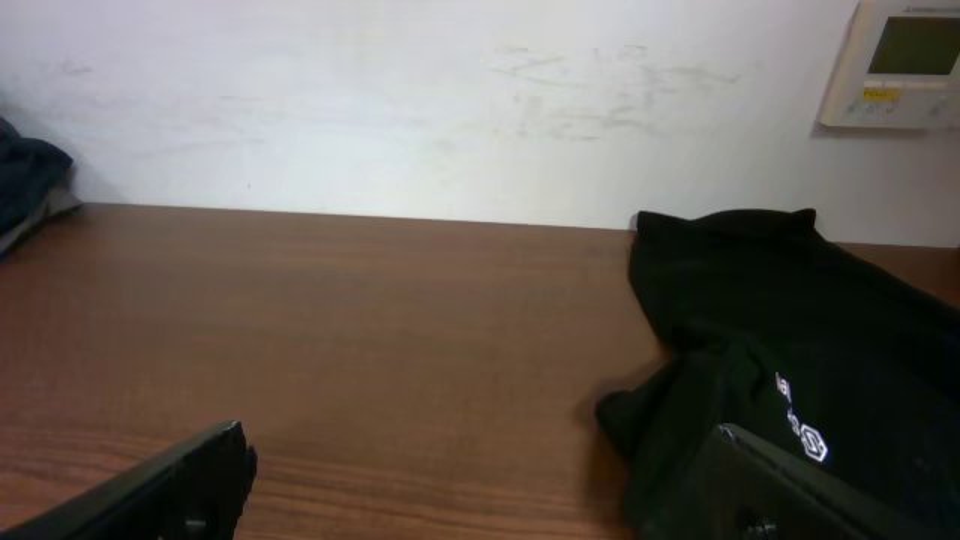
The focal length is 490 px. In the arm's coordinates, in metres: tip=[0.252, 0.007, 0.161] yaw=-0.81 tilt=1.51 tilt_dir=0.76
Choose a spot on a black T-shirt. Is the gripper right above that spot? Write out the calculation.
Black T-shirt: at (815, 345)
Going straight down, the gripper lands: below the image
Error right in the image ~ 0.275 m
Error up in the image ~ 0.247 m
Image right, in the arm's axes = (cos(yaw), sin(yaw)) = (cos(-0.81), sin(-0.81)) = (0.689, -0.724)
Image up, in the arm's axes = (-sin(yaw), cos(yaw)) = (0.724, 0.689)
Move = error right * image right + error up * image up = 0.275 * (0.689, -0.724) + 0.247 * (0.724, 0.689) = (0.368, -0.029) m
Goal = tip + move = (0.252, 0.007) + (0.368, -0.029) = (0.620, -0.022) m
Length of the move = sqrt(0.368**2 + (-0.029)**2) = 0.369 m
Lined up (within 0.02 m)? 0.369 >= 0.02, so no
